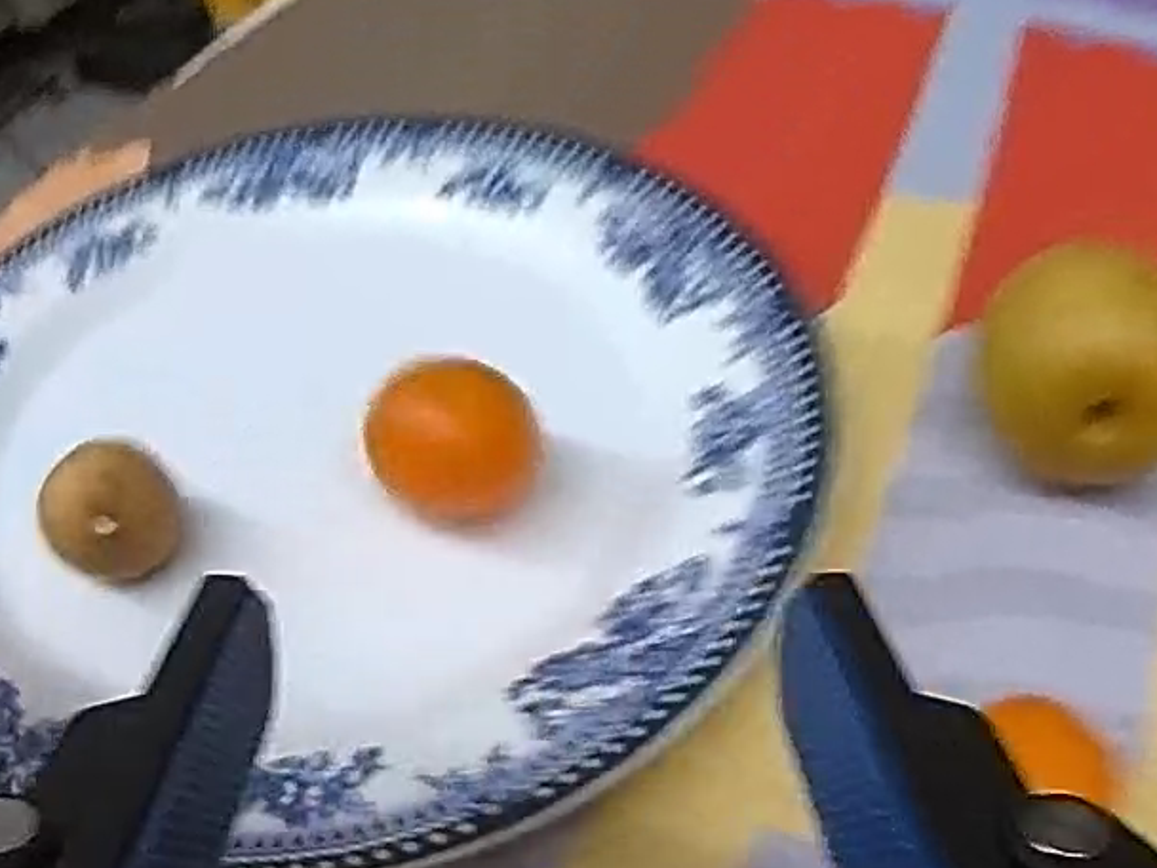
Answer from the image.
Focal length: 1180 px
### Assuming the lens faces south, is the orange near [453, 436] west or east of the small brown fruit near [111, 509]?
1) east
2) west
2

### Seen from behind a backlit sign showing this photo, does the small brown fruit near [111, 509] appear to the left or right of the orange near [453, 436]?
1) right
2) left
1

